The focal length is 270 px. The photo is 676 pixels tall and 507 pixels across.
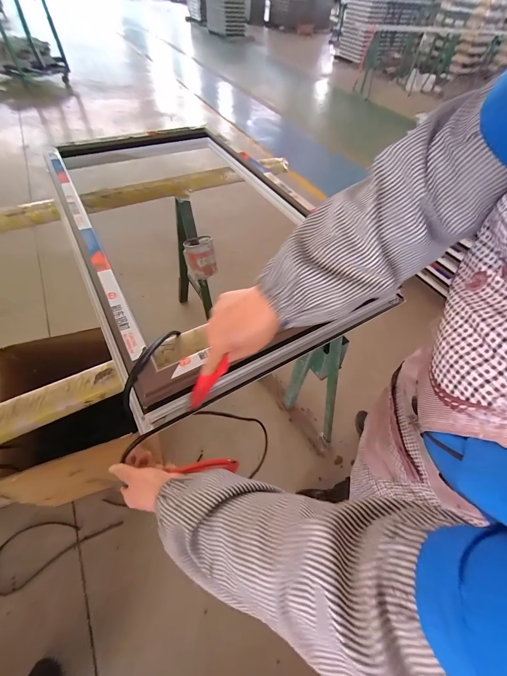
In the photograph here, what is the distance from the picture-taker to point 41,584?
928mm

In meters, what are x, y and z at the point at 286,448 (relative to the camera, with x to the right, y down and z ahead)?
(0.153, 0.512, 1.255)

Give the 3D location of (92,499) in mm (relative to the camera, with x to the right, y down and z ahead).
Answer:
(-635, 635, 1067)

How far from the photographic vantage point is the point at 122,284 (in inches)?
58.11

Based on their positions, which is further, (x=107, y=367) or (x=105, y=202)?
(x=105, y=202)

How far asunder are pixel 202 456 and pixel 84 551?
0.512 m

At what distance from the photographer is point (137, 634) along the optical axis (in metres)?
0.933

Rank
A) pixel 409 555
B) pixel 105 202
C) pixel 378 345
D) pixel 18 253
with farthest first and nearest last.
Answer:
1. pixel 18 253
2. pixel 378 345
3. pixel 105 202
4. pixel 409 555

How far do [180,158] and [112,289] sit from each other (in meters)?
0.798

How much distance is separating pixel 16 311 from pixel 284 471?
2.024 m

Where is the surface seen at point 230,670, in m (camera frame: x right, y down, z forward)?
(-0.078, 1.133, 0.925)

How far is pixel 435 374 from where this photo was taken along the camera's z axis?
0.703 feet

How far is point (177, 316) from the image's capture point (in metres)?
1.763

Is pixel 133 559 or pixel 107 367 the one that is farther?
pixel 133 559

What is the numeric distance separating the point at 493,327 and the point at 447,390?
53 millimetres

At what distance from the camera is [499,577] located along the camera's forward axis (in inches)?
5.12

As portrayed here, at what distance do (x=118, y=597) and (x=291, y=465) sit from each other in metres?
0.770

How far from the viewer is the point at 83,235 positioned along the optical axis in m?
0.577

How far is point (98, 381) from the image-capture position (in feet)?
1.547

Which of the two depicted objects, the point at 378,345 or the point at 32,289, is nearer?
the point at 378,345

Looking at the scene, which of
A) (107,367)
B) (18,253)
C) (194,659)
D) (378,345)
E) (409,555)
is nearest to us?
(409,555)

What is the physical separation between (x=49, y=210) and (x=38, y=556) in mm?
1173

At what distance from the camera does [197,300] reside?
1765 millimetres
